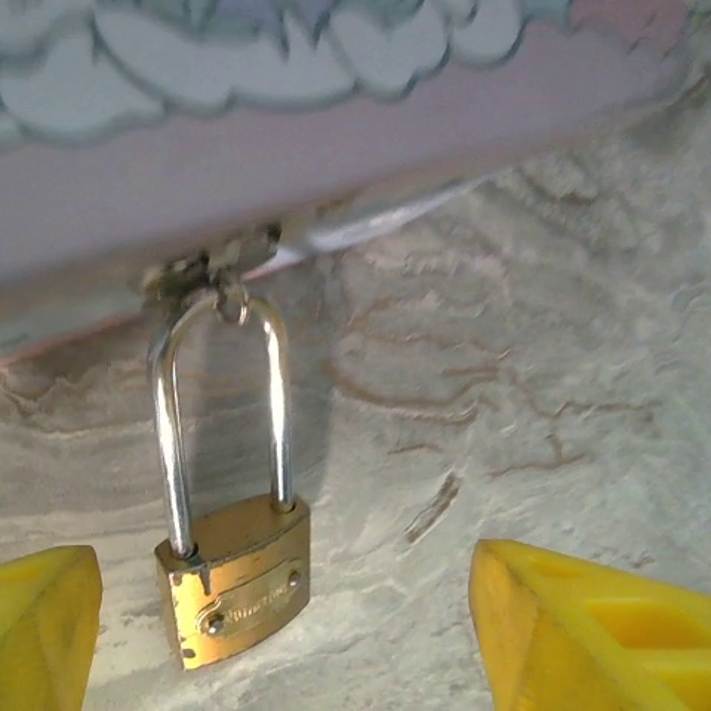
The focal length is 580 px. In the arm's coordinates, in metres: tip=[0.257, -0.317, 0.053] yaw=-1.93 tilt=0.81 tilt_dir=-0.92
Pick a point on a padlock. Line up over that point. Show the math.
Padlock: pixel (234, 584)
Spot straight below the gripper: (250, 566)
Gap right in the picture ≈ -0.002 m
Gap up in the picture ≈ -0.003 m
Picture right, in the arm's axes = (cos(yaw), sin(yaw)) = (cos(-1.93), sin(-1.93)) = (-0.352, -0.936)
Picture up, in the arm's axes = (-sin(yaw), cos(yaw)) = (0.936, -0.352)
Move = gap right × picture right + gap up × picture up = -0.002 × (-0.352, -0.936) + (-0.003) × (0.936, -0.352) = (-0.002, 0.003) m
New position = tip + move = (0.257, -0.317) + (-0.002, 0.003) = (0.255, -0.314) m
Distance to move = √((-0.002)² + 0.003²) = 0.004 m
Lined up before moving (within 0.02 m)? 0.004 < 0.02, so yes
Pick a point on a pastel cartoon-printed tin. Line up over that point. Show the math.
Pastel cartoon-printed tin: pixel (237, 148)
Spot straight below the gripper: (250, 566)
Gap right in the picture ≈ -0.029 m
Gap up in the picture ≈ 0.045 m
Picture right, in the arm's axes = (cos(yaw), sin(yaw)) = (cos(-1.93), sin(-1.93)) = (-0.352, -0.936)
Picture up, in the arm's axes = (-sin(yaw), cos(yaw)) = (0.936, -0.352)
Move = gap right × picture right + gap up × picture up = -0.029 × (-0.352, -0.936) + 0.045 × (0.936, -0.352) = (0.052, 0.011) m
New position = tip + move = (0.257, -0.317) + (0.052, 0.011) = (0.309, -0.306) m
Distance to move = √(0.052² + 0.011²) = 0.053 m
Lined up before moving (within 0.02 m)? 0.053 ≥ 0.02, so no
